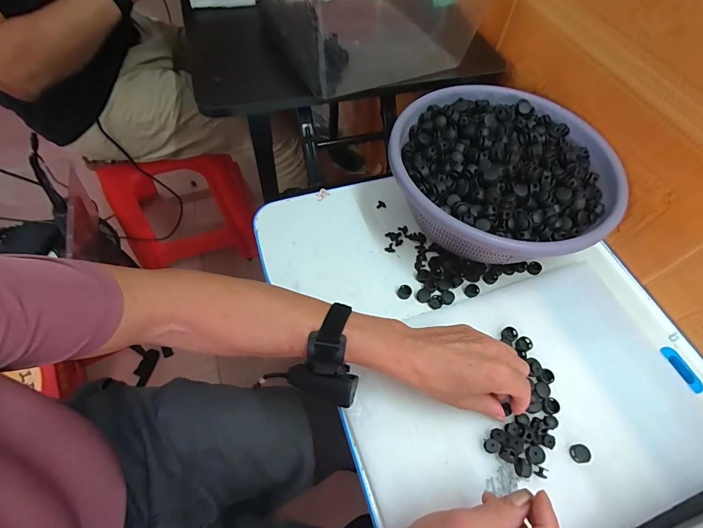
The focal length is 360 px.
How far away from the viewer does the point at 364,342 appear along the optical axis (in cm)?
33.9

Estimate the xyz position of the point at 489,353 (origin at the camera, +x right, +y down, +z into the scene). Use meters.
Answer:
(0.131, 0.085, 0.340)

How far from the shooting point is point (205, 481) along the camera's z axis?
0.443 meters

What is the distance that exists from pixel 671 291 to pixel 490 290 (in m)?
0.232

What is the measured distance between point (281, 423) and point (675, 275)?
53.8 centimetres

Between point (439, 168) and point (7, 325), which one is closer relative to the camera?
point (7, 325)

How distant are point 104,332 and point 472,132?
0.462 m

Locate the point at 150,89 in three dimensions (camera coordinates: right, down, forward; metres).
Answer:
(-0.394, -0.341, 0.705)

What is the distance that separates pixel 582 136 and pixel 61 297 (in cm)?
61.0

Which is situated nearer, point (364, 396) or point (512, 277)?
point (364, 396)

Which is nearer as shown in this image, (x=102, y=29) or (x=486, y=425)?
(x=486, y=425)

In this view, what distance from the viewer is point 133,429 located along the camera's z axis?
1.431ft

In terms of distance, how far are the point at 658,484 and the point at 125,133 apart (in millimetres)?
979

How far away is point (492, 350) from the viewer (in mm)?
344

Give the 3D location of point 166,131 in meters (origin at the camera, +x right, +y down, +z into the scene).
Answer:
(-0.389, -0.280, 0.760)

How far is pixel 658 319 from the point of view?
0.470 m

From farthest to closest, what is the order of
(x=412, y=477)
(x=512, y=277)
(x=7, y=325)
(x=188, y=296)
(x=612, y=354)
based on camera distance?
1. (x=512, y=277)
2. (x=612, y=354)
3. (x=412, y=477)
4. (x=188, y=296)
5. (x=7, y=325)

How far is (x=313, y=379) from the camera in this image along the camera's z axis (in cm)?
36.9

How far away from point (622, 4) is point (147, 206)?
1337 millimetres

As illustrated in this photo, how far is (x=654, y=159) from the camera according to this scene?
1.472ft

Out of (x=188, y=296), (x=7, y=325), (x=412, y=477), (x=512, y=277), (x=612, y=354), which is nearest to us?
(x=7, y=325)

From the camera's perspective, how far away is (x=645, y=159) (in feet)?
1.504

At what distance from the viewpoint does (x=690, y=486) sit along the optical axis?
0.357m
